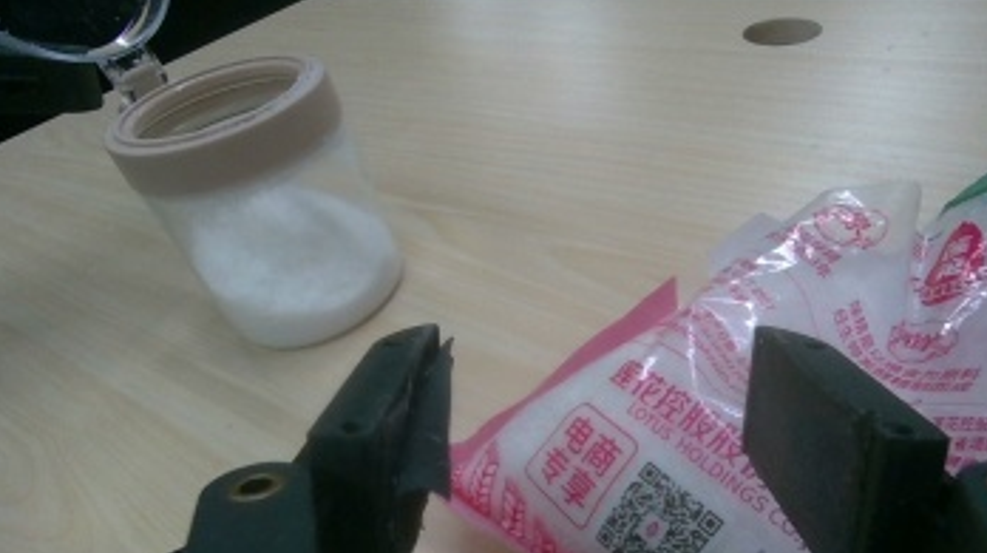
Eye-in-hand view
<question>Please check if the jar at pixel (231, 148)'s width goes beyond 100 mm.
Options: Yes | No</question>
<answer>No</answer>
